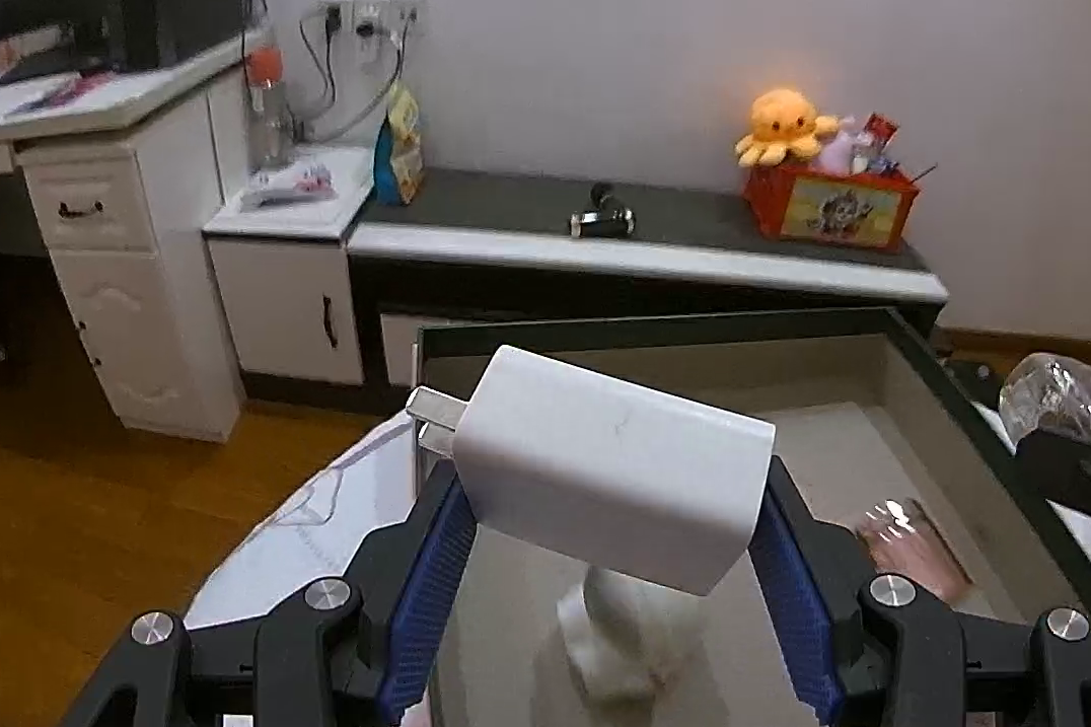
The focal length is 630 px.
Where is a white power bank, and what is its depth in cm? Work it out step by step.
Pixel: (597, 468)
Edge pixels: (454, 426), (757, 516)
Span in the image = sqrt((757 - 454)**2 + (516 - 426)**2) = 316 px
Real span ~ 4.9 cm
Distance from the camera = focal length * real span / span in the image = 630 * 4.9 / 316 = 9.8 cm
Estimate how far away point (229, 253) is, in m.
1.025
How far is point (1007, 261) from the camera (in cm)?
154.4
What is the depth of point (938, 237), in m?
1.497
